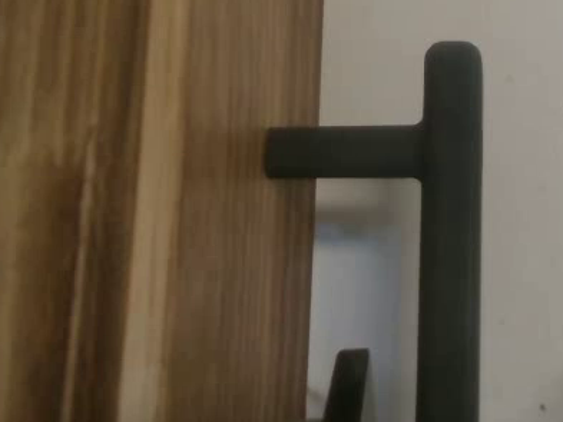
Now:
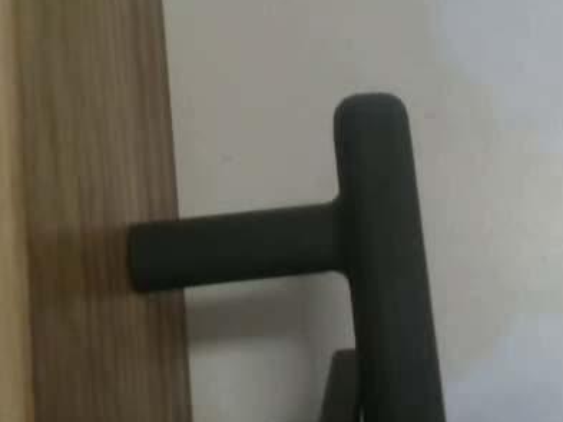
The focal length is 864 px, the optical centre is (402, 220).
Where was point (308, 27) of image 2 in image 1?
out of view
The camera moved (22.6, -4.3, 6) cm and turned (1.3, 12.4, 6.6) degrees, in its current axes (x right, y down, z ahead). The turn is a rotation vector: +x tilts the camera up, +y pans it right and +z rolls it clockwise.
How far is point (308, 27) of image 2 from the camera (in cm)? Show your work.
In image 1: out of view, so can't triangulate
Depth by eye ≈ 24.0 cm
